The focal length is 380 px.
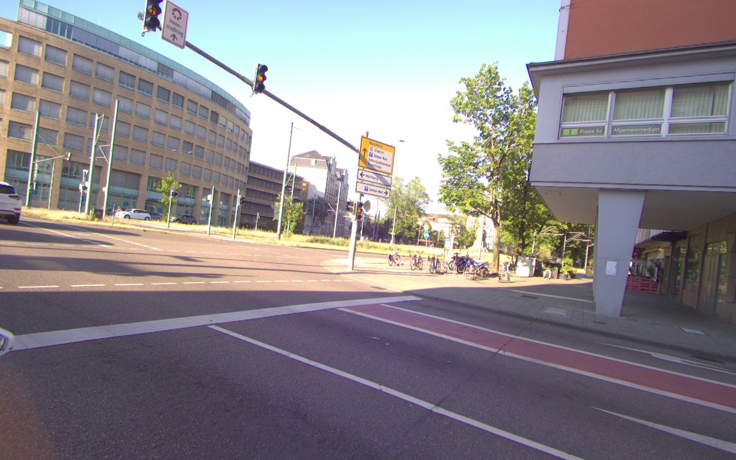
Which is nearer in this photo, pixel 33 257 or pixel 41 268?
pixel 41 268

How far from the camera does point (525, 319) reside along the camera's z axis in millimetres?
10772

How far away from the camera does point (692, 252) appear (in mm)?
21164

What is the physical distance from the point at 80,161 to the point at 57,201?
613cm

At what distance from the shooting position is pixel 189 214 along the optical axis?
2726 inches

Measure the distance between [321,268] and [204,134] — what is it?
63056 mm

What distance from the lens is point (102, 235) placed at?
16802 millimetres

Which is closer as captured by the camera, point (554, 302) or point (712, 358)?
point (712, 358)

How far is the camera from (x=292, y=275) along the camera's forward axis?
12892mm

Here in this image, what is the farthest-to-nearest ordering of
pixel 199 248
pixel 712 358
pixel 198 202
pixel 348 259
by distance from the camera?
pixel 198 202 > pixel 348 259 > pixel 199 248 > pixel 712 358

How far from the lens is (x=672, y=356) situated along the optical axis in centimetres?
832

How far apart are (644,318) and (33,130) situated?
66672 millimetres

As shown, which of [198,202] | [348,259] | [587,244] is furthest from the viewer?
[587,244]

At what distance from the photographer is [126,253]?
12.1 metres

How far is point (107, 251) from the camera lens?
12026 millimetres

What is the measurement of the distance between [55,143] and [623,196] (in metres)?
65.0

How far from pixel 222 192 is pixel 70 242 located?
222 feet

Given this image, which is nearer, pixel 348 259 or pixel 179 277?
pixel 179 277

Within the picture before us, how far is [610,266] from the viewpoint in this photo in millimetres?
12487

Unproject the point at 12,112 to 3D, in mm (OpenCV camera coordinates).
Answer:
(-45414, -15642, 48025)

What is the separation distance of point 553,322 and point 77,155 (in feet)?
210

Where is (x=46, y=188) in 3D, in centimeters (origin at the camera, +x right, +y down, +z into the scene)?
(-4395, -681, 5140)

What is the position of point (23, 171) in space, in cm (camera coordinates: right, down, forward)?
(-4555, -868, 4971)
